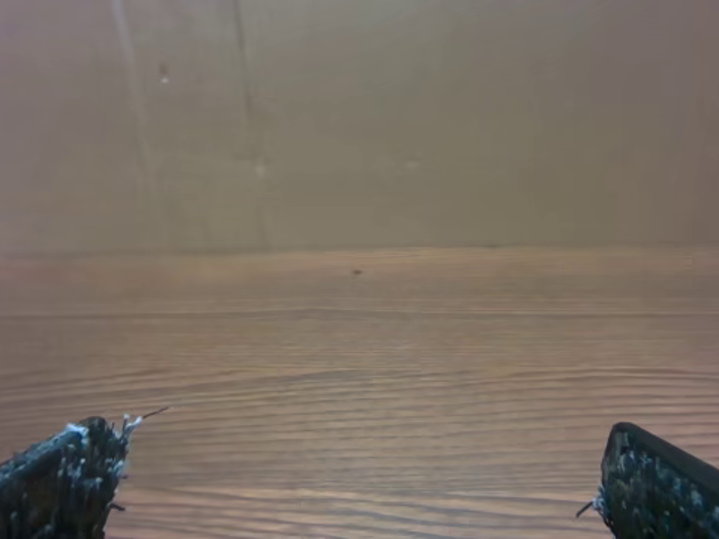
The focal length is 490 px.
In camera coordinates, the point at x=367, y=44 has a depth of 540 millimetres.
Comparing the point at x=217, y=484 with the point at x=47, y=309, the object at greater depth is the point at x=47, y=309.
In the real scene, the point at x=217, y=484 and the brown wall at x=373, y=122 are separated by 421 millimetres, point to point.
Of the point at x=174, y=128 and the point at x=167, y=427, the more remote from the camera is the point at x=174, y=128.
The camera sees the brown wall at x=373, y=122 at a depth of 574 millimetres.
